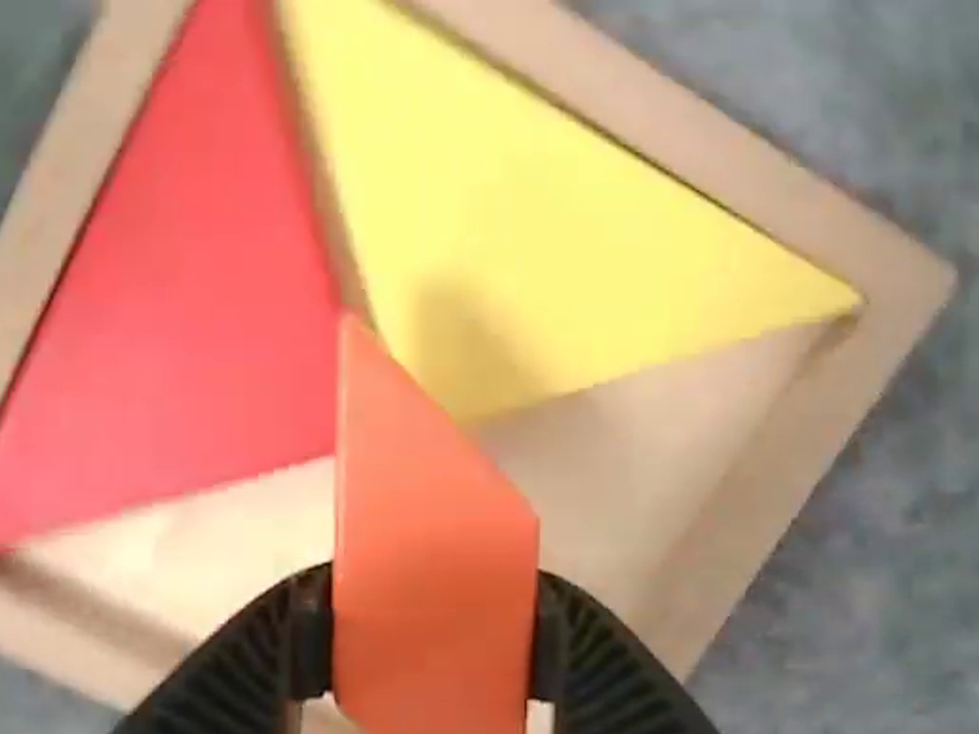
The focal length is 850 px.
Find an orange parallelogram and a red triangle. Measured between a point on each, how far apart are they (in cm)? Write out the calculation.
Orange parallelogram: pixel (428, 569), depth ≈ 10.8 cm
Red triangle: pixel (172, 362), depth ≈ 12.1 cm
Gap across the image ≈ 4.6 cm
Depth gap = 12.1 − 10.8 = 1.3 cm
Total distance = √(gap across the image² + depth gap²) = √(4.6² + 1.3²) = 4.8 cm
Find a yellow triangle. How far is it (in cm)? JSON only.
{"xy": [514, 248], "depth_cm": 12.0}
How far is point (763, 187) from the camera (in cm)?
12.1
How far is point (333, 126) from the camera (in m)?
0.115
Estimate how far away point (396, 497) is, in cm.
10.6
